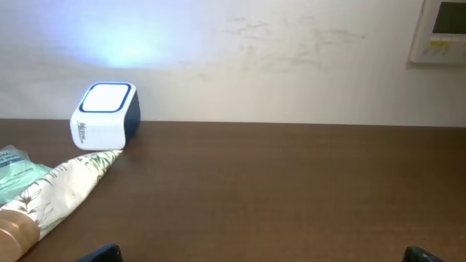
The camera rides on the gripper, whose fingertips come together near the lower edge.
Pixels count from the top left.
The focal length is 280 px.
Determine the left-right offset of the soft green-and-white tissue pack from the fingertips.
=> Roughly 32.7cm to the left for the soft green-and-white tissue pack.
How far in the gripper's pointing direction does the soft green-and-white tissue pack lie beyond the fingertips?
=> Something like 25.0cm.
